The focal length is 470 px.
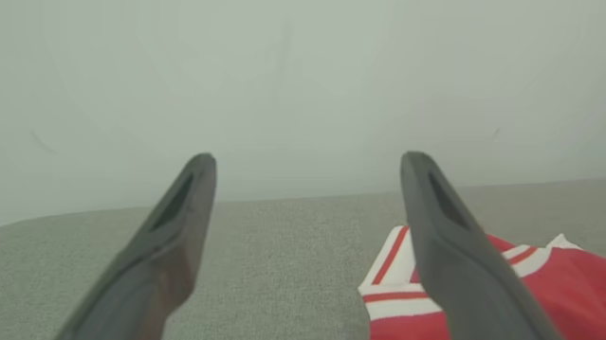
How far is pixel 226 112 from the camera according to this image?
58.3 centimetres

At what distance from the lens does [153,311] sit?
0.249 ft

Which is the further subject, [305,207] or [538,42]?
[538,42]

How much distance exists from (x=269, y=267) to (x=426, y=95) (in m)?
0.339

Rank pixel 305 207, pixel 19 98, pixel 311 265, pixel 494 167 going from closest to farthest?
pixel 311 265, pixel 305 207, pixel 19 98, pixel 494 167

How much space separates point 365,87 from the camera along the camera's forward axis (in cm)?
57.8

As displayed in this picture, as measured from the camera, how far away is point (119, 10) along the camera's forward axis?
527mm

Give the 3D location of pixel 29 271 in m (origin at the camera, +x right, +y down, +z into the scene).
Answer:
(-0.227, 0.084, 0.382)

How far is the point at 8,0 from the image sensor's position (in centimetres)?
51.5

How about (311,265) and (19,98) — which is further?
(19,98)

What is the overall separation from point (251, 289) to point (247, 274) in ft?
0.064

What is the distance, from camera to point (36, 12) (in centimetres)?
52.3

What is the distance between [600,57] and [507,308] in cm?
63.4

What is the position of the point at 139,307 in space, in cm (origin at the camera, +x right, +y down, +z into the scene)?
(-2.5, 2.1, 7.2)

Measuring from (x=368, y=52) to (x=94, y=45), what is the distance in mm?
329

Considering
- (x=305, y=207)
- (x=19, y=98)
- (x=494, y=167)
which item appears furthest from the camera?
(x=494, y=167)

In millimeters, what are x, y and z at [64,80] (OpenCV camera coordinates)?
(-290, -109, 556)

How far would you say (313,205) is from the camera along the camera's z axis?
449 mm

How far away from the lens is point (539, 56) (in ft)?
1.873

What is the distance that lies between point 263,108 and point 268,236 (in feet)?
0.753

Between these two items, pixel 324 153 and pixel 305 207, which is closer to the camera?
pixel 305 207

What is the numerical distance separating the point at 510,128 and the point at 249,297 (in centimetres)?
44.6

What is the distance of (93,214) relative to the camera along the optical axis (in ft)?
1.545
